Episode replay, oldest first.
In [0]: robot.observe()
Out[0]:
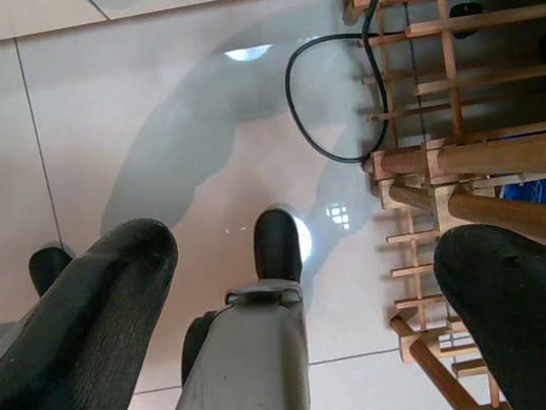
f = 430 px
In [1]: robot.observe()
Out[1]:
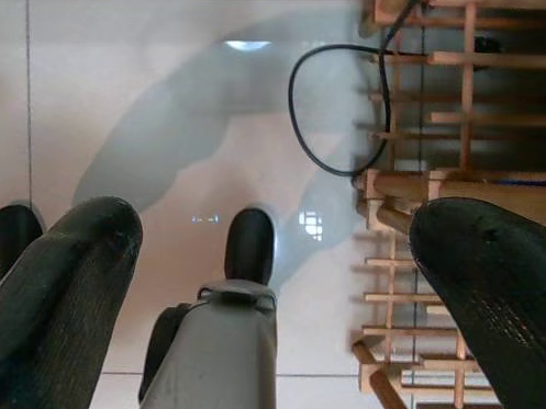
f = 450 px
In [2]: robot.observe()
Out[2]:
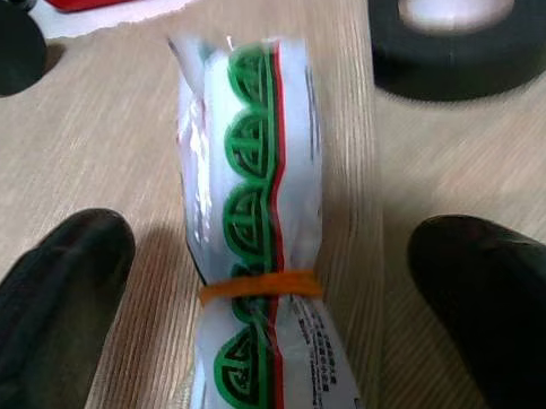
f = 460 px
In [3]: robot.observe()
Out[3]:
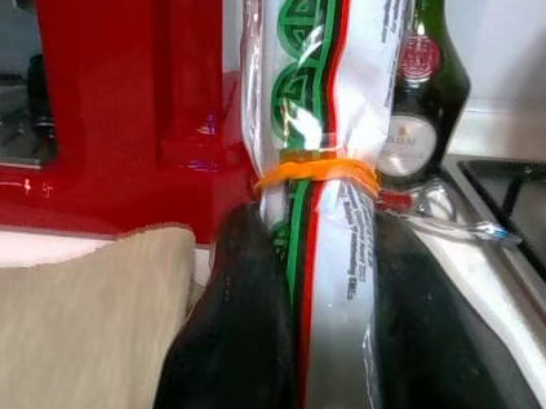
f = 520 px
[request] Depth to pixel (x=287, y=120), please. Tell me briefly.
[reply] Maybe 8.6 cm.
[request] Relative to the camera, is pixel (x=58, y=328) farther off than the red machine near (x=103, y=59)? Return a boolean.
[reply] False
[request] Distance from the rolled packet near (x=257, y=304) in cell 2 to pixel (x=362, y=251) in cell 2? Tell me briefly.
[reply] About 3.8 cm apart.
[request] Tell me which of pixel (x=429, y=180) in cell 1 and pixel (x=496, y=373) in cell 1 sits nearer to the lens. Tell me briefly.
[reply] Pretty sure it's pixel (x=496, y=373) in cell 1.
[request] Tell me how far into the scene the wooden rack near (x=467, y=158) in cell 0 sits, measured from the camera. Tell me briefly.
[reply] It's about 31.2 cm away.
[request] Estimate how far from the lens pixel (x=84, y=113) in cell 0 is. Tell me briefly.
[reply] Somewhere near 63.6 cm.
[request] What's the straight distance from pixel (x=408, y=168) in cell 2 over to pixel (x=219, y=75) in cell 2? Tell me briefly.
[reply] That's roughly 6.6 cm.
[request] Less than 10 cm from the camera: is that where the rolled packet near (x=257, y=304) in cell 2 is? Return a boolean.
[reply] True
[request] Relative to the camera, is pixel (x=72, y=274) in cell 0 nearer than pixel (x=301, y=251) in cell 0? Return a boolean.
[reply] True
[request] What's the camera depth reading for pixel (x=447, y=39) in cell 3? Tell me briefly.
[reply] Depth: 36.0 cm.
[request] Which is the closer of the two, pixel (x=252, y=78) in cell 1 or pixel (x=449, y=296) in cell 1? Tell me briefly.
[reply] Pixel (x=449, y=296) in cell 1 is nearer.
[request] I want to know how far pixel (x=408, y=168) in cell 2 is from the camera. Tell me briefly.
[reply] Approximately 13.8 cm.
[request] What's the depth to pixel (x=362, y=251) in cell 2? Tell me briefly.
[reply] Close to 10.8 cm.
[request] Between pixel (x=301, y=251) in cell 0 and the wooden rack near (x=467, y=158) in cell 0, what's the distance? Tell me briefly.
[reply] Just about 37.6 cm.
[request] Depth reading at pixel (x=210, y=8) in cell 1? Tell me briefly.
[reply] Roughly 62.0 cm.
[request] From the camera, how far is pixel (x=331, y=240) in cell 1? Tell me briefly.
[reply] Around 67.1 cm.
